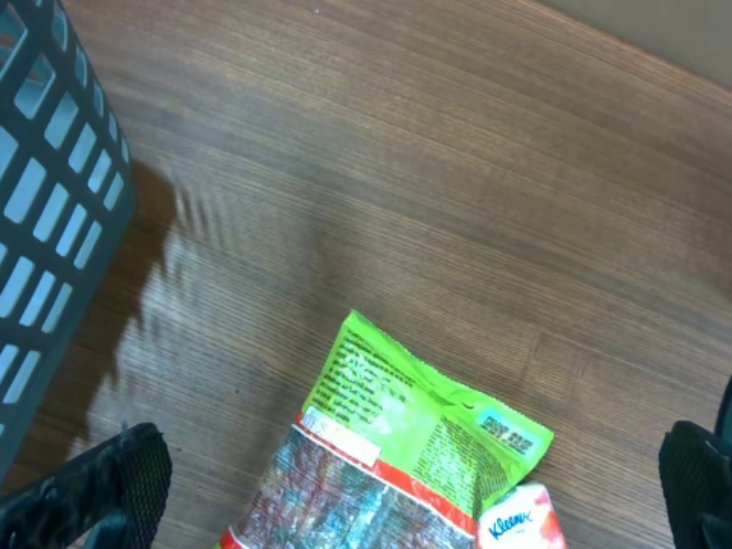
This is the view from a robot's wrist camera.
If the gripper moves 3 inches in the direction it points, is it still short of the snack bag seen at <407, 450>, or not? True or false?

True

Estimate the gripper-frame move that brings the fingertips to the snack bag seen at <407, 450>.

Left: 0.2 inches, down: 5.2 inches and forward: 5.1 inches

